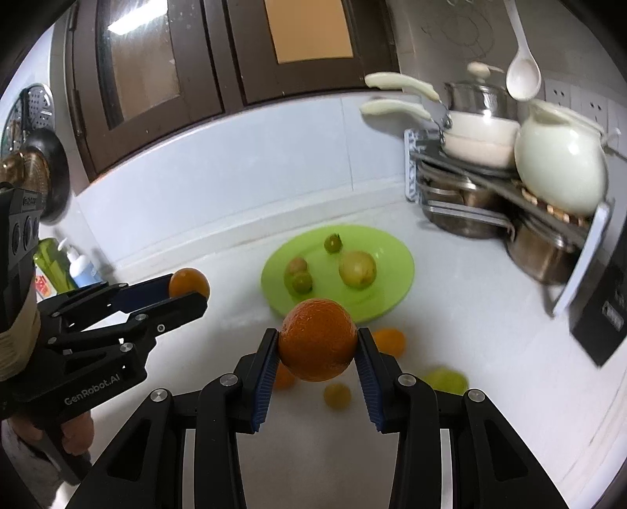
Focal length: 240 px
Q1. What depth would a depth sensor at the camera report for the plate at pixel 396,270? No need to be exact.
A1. 325mm

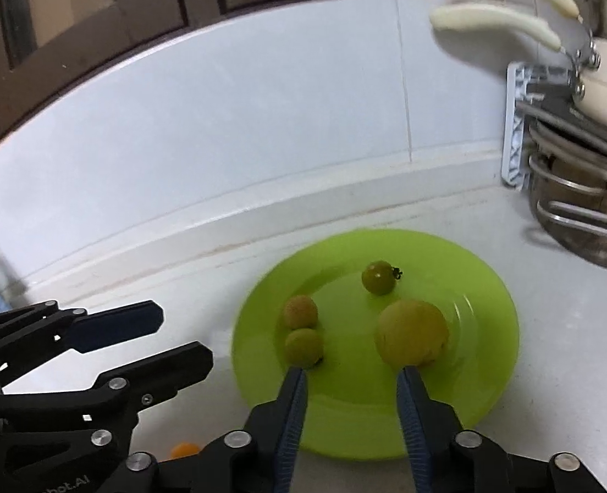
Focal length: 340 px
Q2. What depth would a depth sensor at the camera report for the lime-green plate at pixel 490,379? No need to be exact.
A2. 181mm

